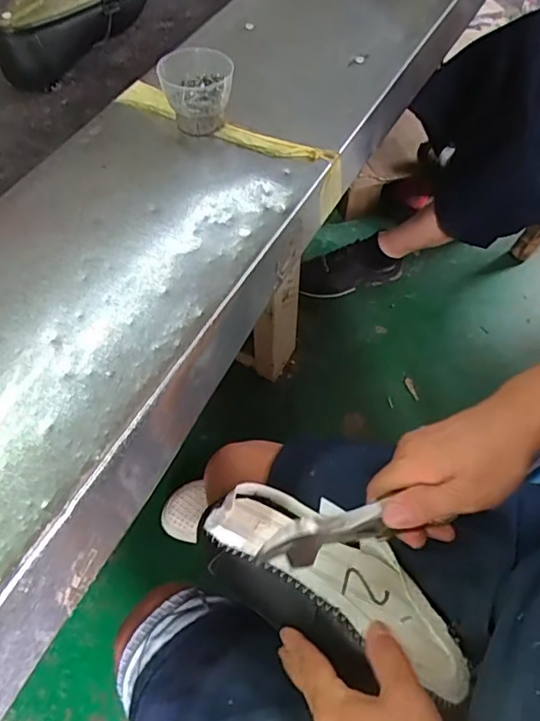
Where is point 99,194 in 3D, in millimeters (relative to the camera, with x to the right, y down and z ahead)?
(-142, -137, 437)

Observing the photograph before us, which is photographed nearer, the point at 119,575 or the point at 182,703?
the point at 182,703

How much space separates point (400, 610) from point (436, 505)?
10.0 centimetres

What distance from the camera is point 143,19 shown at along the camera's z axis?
0.657 meters

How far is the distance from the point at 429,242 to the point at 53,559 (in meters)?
0.971

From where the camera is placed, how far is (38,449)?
13.04 inches

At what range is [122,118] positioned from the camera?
0.489 m

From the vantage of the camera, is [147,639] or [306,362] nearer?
[147,639]

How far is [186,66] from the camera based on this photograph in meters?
0.466

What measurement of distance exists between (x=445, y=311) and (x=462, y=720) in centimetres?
97.5

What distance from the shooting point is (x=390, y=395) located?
1104 mm

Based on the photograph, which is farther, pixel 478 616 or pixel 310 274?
pixel 310 274

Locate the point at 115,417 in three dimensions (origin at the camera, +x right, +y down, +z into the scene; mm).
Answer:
(-98, 37, 337)

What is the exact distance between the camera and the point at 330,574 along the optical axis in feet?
1.347

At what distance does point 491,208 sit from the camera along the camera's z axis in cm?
93.1

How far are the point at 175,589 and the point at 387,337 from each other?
82.9 cm

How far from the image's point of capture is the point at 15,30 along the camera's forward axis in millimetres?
533

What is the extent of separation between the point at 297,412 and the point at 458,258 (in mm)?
573

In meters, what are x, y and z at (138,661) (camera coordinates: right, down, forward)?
(-0.110, 0.252, 0.443)

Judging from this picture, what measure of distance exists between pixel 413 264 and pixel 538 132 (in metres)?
0.483

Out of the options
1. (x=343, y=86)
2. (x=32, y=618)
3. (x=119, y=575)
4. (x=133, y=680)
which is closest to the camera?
(x=32, y=618)

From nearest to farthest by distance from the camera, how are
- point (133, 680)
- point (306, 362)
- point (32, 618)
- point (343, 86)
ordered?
point (32, 618) → point (133, 680) → point (343, 86) → point (306, 362)

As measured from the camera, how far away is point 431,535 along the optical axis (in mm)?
403
